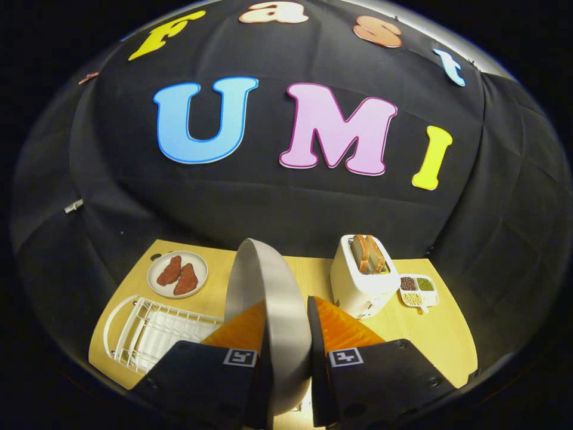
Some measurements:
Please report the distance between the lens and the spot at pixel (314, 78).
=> 41.7 cm
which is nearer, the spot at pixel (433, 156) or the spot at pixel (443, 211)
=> The spot at pixel (433, 156)
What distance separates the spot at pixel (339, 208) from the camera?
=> 63.1 cm
